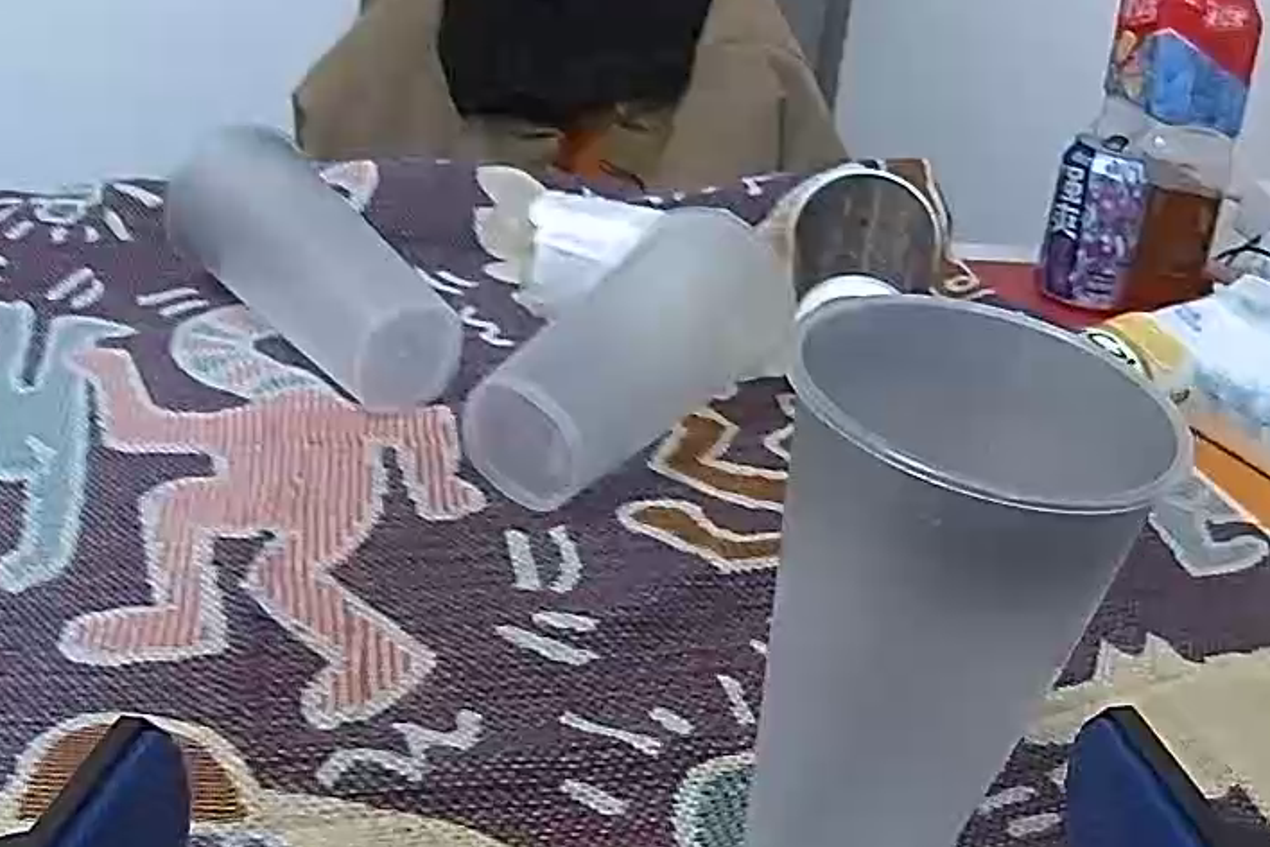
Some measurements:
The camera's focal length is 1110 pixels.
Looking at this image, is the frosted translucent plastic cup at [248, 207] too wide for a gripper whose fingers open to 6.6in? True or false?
False.
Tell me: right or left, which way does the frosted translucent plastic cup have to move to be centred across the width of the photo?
right
